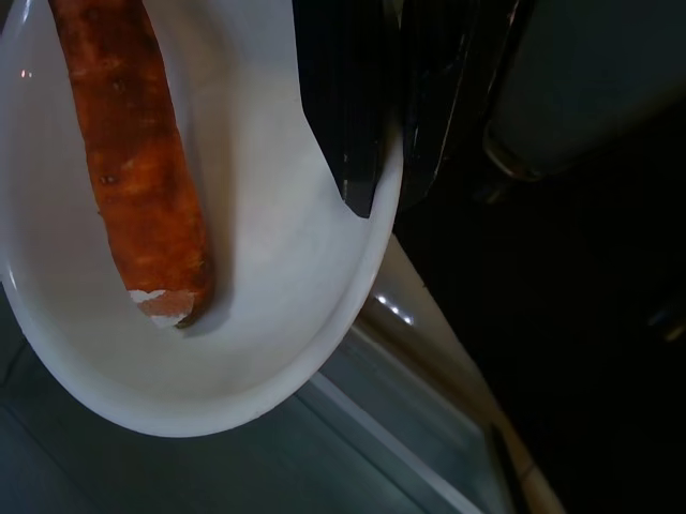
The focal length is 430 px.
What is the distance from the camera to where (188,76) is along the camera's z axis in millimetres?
152

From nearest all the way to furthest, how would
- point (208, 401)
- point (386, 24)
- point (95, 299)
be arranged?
point (386, 24) < point (208, 401) < point (95, 299)

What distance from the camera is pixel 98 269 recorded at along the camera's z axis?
0.509ft

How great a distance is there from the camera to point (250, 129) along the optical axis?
0.145 metres

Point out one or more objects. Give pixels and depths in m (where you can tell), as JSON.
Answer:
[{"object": "white plate", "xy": [269, 354]}, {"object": "carrot", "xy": [135, 161], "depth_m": 0.126}]

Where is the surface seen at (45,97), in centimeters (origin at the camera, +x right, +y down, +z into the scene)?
(-10.6, -6.0, 15.1)

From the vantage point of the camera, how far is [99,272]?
0.155 meters

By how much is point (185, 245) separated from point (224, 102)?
0.179 feet

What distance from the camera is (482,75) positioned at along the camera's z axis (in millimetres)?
63

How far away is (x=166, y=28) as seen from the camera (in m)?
0.148

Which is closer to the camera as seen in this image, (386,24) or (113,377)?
(386,24)

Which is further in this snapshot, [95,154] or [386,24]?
[95,154]

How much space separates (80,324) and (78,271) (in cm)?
2.2

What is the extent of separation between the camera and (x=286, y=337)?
4.78 inches

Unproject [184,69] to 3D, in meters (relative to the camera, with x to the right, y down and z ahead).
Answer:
(-0.057, -0.070, 0.151)

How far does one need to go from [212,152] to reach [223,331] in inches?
2.48

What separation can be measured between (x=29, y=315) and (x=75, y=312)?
13mm

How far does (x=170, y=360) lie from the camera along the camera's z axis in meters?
0.136
